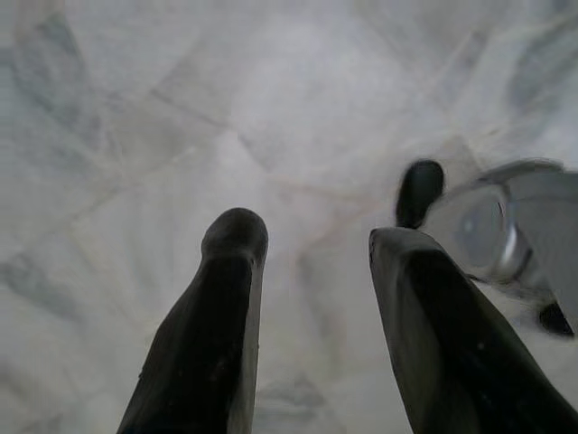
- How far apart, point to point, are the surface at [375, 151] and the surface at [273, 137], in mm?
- About 167 mm
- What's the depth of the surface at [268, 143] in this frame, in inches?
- About 23.7 in
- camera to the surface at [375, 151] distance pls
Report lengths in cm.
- About 59.2 cm
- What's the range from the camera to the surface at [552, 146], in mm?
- About 576 mm
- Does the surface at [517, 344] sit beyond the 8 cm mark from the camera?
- No
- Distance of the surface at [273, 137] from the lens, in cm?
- About 59.9 cm
